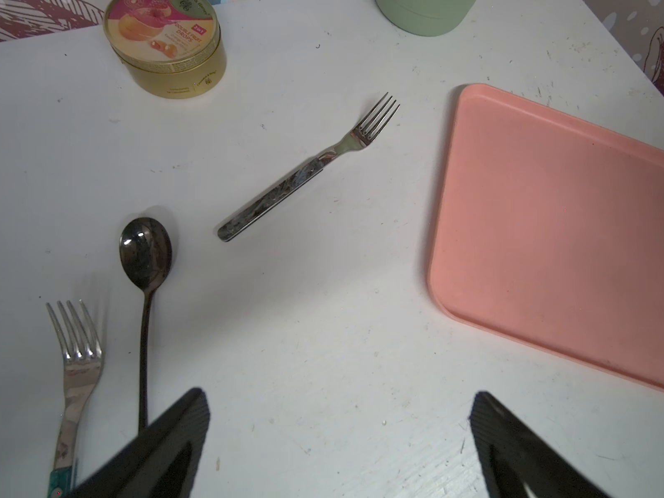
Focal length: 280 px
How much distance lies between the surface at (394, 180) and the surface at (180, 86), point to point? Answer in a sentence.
I get 23.0 centimeters.
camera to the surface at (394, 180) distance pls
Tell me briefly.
Maybe 29.0 centimeters.
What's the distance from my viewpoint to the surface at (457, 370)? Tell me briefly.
Roughly 23.9 centimeters.
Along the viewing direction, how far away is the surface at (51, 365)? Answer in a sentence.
I'd say 21.4 centimeters.
